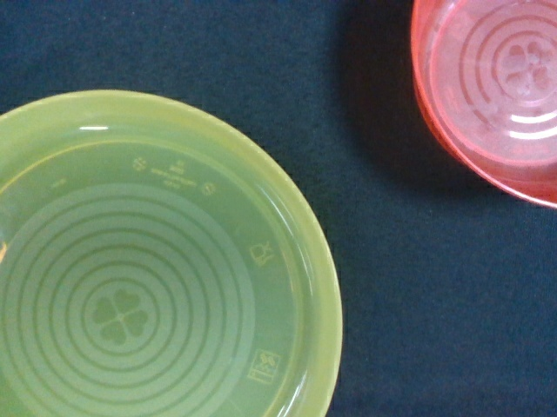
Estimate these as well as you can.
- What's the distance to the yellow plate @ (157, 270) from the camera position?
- 223 millimeters
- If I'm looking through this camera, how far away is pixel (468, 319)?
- 225 millimeters
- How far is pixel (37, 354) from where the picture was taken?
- 223 millimeters
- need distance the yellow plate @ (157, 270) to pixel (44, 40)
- 109 millimeters
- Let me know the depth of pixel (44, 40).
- 227 millimeters
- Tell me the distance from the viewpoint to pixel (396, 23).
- 226 millimeters
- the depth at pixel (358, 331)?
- 226 millimeters
